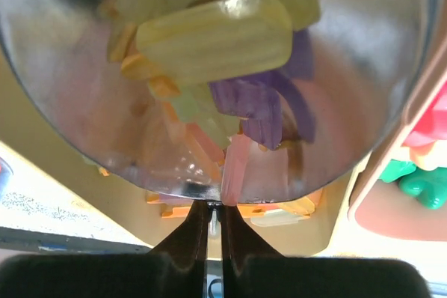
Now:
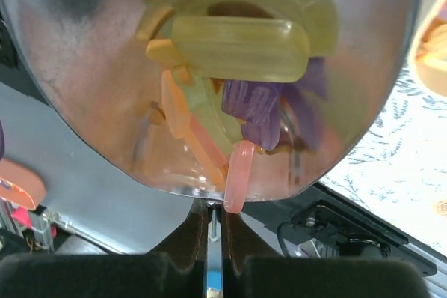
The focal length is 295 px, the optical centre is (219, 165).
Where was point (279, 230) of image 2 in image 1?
hidden
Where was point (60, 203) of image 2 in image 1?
hidden
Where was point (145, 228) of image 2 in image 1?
hidden
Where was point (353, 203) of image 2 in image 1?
hidden
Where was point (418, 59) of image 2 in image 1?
hidden
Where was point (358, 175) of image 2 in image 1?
hidden
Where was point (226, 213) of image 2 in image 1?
on the gripper
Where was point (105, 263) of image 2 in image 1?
on the gripper
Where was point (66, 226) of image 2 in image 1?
hidden
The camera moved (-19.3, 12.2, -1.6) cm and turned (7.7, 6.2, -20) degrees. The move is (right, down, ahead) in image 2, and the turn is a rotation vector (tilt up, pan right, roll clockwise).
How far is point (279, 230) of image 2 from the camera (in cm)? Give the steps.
Same point in image 1: hidden, so can't triangulate
Estimated depth ≈ 44.1 cm
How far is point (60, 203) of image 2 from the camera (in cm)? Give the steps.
Same point in image 1: hidden, so can't triangulate
Estimated depth ≈ 64.3 cm
